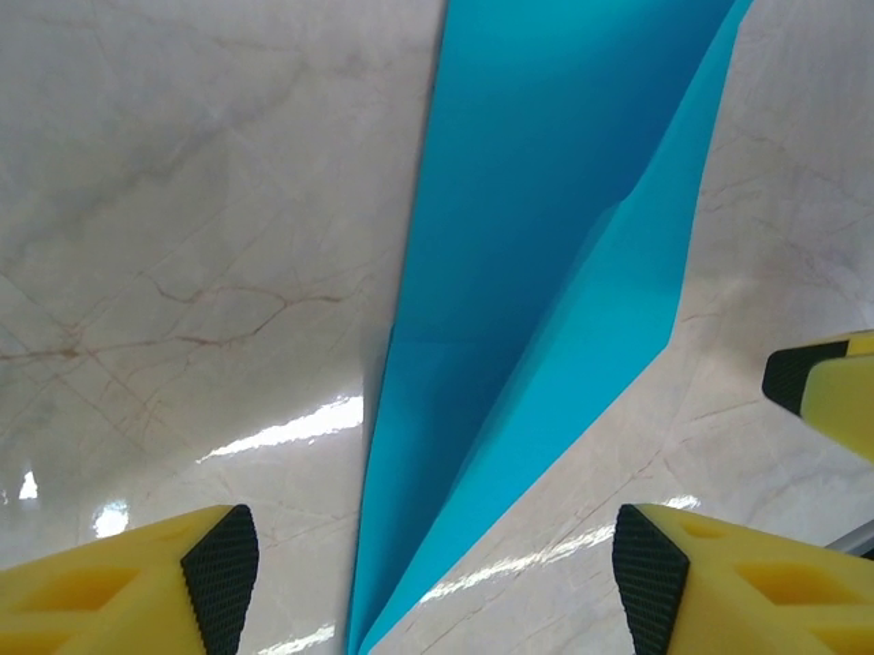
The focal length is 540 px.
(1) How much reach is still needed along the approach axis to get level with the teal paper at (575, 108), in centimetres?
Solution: It's 7.8 centimetres.
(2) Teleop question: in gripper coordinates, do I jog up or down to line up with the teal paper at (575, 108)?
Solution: Move up.
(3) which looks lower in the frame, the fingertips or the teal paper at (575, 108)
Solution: The fingertips are lower in the frame.
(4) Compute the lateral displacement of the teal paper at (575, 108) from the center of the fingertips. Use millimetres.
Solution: Close to 36 millimetres to the right.
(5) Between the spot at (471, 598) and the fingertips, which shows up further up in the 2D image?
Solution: In the 2D image, the fingertips appear further up.
